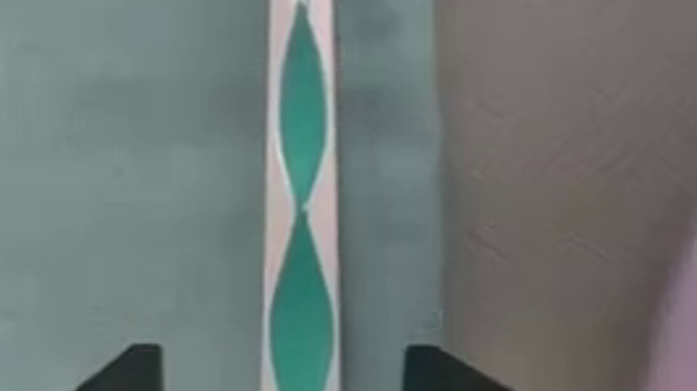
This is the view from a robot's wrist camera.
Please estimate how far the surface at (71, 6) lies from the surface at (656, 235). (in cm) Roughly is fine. Around 9 centimeters.
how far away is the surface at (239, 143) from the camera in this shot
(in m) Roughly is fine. It's about 0.12 meters away.
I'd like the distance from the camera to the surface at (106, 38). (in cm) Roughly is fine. About 11 centimeters from the camera.
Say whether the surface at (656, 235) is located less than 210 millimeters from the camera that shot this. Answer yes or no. yes
